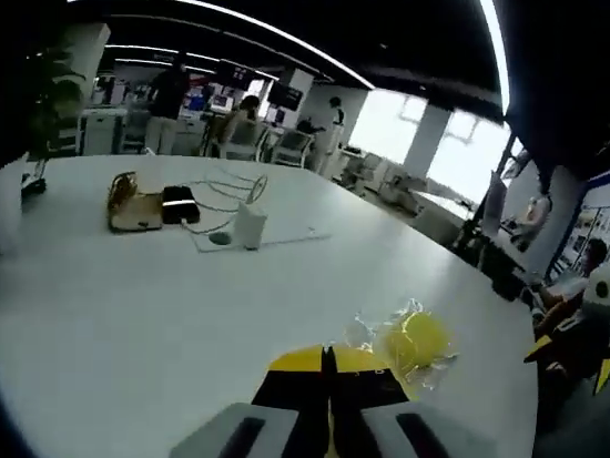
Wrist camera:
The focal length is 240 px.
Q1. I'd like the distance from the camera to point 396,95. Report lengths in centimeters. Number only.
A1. 470

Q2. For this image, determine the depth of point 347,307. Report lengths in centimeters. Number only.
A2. 32

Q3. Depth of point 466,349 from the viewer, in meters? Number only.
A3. 0.28

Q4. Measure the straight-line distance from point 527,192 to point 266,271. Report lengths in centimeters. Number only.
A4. 480

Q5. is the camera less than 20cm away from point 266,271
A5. No.

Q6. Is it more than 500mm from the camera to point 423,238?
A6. Yes.

